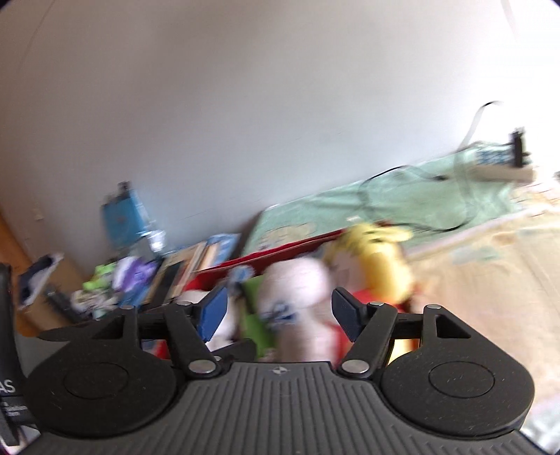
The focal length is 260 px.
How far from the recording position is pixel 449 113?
19.85 inches

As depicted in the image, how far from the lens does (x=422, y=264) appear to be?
35.4cm

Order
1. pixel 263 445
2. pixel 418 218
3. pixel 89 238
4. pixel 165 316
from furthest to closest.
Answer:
1. pixel 89 238
2. pixel 418 218
3. pixel 165 316
4. pixel 263 445

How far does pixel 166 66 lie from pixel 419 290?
76.8cm

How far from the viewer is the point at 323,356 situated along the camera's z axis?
180 mm

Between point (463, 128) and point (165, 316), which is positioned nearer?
point (165, 316)

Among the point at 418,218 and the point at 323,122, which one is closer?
the point at 418,218

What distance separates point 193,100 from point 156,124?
0.147m

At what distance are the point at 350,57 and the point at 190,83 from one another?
406mm

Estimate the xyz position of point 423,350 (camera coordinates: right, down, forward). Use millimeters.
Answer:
(39, 34, 58)

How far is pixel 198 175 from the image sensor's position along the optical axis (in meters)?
0.741

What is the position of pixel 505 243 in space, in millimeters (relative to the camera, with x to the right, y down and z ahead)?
(348, 26, 293)

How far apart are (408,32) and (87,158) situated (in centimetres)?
111.2

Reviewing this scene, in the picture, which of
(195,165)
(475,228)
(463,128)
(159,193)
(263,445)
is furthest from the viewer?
(159,193)

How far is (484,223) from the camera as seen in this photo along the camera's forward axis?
0.343 m

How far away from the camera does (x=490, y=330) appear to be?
21.9cm

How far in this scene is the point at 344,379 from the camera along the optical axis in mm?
52

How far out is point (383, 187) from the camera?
1.918 feet

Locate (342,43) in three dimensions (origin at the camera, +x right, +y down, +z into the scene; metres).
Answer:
(0.139, -0.416, 0.472)

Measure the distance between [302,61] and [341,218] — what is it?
0.378 metres

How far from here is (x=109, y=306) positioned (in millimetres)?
674

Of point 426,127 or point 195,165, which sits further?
point 195,165

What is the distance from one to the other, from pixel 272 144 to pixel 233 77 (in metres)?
0.204
